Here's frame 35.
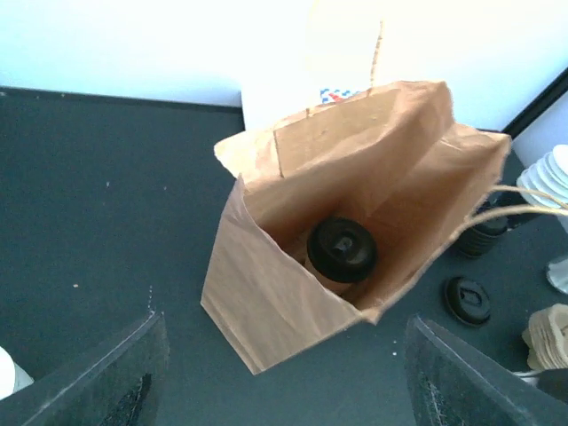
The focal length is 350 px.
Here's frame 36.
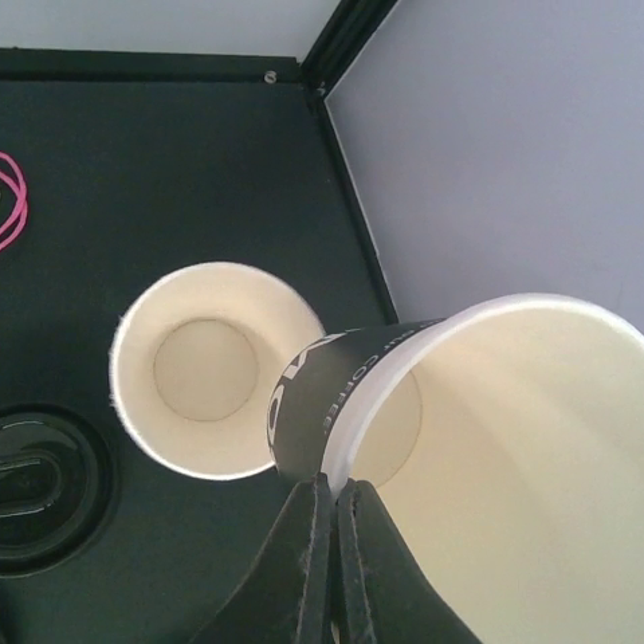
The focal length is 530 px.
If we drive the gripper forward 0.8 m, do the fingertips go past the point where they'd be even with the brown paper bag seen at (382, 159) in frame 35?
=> Yes.
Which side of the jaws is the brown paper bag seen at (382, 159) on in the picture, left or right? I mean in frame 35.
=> Right.
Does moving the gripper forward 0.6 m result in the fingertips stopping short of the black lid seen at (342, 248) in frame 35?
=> No.
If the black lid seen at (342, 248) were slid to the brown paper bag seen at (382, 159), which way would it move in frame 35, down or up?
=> Up.
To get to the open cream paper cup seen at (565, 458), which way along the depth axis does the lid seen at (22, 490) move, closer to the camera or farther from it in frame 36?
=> Closer.
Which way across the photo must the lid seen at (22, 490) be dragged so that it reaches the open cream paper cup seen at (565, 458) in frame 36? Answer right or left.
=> Right.
